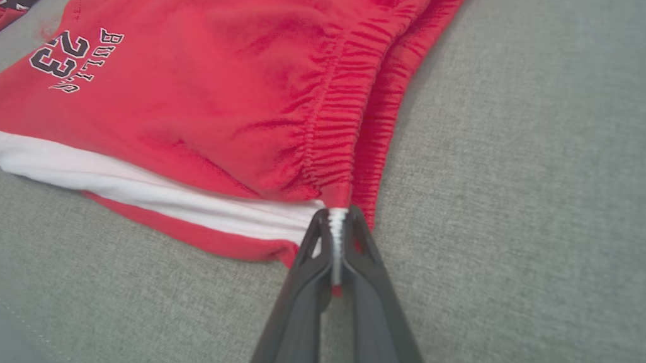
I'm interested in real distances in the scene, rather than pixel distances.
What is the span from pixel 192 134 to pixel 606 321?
14.8cm

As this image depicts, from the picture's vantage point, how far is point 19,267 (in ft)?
0.512

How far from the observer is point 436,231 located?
98mm

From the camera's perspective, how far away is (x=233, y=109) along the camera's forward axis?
135 mm

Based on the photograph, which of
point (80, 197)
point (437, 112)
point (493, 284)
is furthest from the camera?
point (80, 197)

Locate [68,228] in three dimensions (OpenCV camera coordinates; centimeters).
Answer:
(-12.1, 2.2, 15.1)

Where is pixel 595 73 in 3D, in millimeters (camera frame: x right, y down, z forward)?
(98, -39, 105)

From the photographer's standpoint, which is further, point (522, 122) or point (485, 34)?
point (485, 34)

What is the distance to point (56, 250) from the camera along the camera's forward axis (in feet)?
0.490

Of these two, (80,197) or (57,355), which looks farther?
(80,197)

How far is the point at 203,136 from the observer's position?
5.09 inches

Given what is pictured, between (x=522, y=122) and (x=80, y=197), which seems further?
(x=80, y=197)

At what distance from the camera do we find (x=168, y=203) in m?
0.131

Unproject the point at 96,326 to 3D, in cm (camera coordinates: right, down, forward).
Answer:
(-9.0, 5.8, 12.8)

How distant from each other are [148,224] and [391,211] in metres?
0.102

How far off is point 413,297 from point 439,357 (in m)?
0.016

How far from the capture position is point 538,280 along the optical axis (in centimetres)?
8.5

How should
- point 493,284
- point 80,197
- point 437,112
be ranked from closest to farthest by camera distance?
point 493,284 < point 437,112 < point 80,197

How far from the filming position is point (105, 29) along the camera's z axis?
0.699ft

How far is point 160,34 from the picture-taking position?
18.5 centimetres

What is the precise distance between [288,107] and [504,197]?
83 mm

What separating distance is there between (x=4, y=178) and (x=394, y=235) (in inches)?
9.12

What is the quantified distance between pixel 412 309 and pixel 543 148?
0.216 ft
